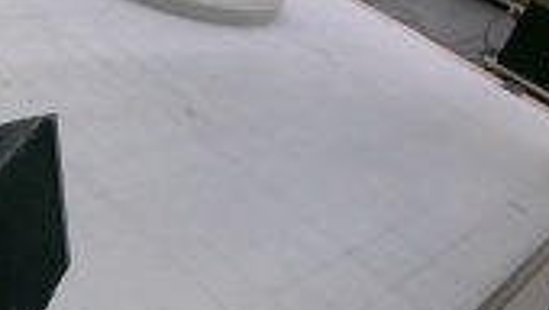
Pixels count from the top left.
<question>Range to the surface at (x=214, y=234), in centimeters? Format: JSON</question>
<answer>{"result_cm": 27.6}</answer>
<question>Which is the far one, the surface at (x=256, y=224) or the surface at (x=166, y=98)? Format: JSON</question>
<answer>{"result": "surface at (x=166, y=98)"}</answer>
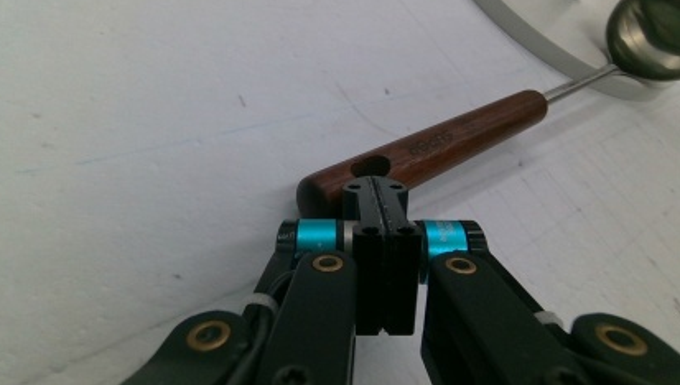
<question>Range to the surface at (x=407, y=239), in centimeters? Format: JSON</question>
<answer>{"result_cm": 7.3}</answer>
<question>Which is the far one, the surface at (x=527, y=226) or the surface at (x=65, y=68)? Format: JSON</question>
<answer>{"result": "surface at (x=527, y=226)"}</answer>
